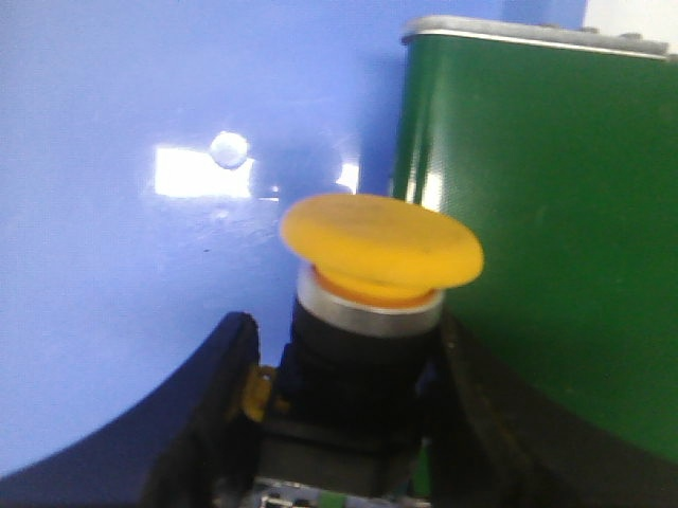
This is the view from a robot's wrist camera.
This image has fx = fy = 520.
[INFO] the surface at column 577, row 197 minus the surface at column 196, row 394 depth: 8.5 centimetres
[INFO] the surface at column 104, row 87 to the surface at column 604, row 64 dist: 19.2 centimetres
[INFO] the surface at column 650, row 203/the surface at column 104, row 87 closer to camera: the surface at column 650, row 203
[INFO] camera-to-surface at column 604, row 64 distance: 16.5 centimetres
[INFO] measured depth of the surface at column 369, row 71: 22.7 centimetres
